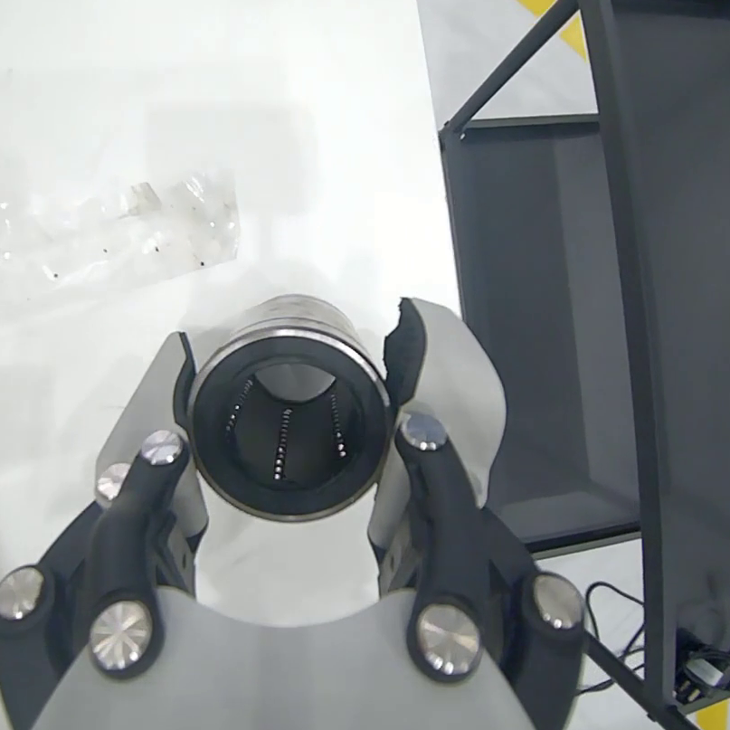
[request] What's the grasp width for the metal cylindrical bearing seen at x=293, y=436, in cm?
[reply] 4.9
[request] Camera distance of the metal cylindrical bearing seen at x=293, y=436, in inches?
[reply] 5.0
